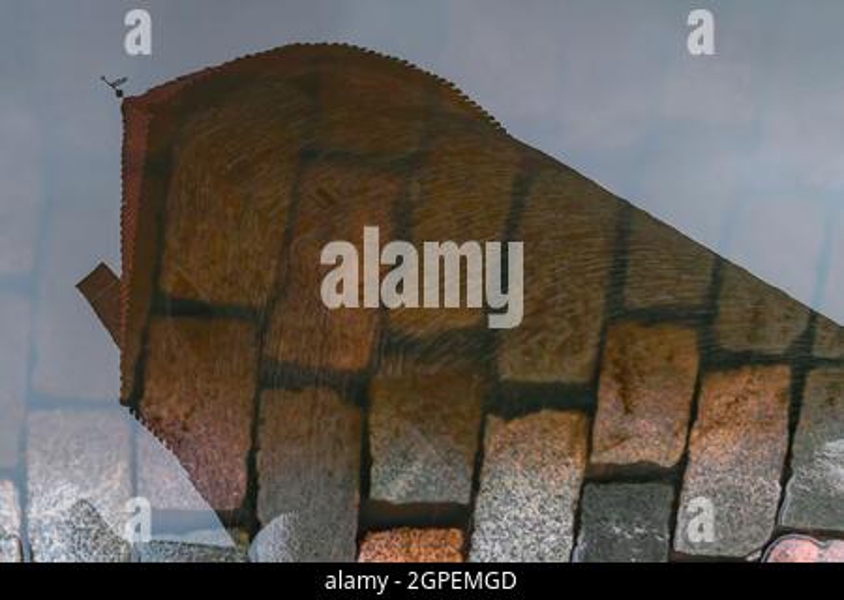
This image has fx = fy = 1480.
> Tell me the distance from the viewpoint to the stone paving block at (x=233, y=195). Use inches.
about 53.2 in
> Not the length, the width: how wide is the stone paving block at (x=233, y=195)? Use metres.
about 0.111 m
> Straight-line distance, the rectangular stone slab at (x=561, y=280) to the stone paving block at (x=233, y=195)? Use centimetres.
about 31.2 cm
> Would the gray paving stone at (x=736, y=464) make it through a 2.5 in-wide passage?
no
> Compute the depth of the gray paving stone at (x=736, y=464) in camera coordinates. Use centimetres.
about 129.2 cm
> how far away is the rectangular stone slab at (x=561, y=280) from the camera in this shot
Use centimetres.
about 128.3 cm
